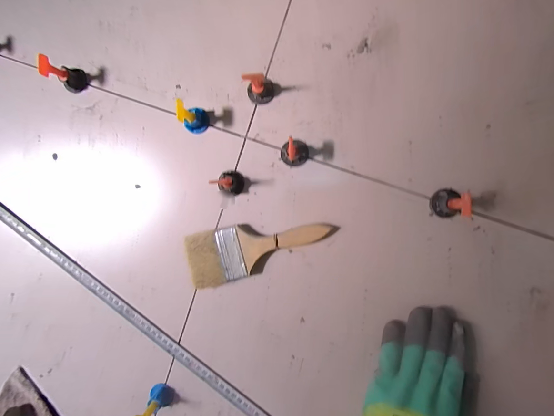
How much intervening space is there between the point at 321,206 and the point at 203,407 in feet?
1.047

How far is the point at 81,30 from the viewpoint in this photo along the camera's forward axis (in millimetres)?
368

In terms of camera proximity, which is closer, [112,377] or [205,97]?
[205,97]

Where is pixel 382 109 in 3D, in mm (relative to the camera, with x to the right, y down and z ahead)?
(126, -119, 335)

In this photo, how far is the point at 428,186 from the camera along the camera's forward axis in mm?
334

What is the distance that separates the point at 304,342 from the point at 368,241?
15.6 cm

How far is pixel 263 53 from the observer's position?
0.347 m

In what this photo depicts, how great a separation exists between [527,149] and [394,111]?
15.3 centimetres

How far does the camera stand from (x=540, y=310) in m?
0.324

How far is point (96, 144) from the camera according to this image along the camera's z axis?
383 millimetres

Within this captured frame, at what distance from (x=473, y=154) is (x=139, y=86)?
425 mm

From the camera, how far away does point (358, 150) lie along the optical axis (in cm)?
34.0

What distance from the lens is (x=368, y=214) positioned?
34.5 cm

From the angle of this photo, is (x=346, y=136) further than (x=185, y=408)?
No

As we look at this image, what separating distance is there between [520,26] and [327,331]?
1.358 ft

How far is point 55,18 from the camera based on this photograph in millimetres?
369

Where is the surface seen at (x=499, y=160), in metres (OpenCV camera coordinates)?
(0.258, -0.055, 0.324)

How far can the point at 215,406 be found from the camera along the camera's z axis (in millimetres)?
381

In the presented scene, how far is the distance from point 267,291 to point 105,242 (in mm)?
249

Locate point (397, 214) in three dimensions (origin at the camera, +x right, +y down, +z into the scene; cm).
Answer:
(14.7, 0.8, 34.0)
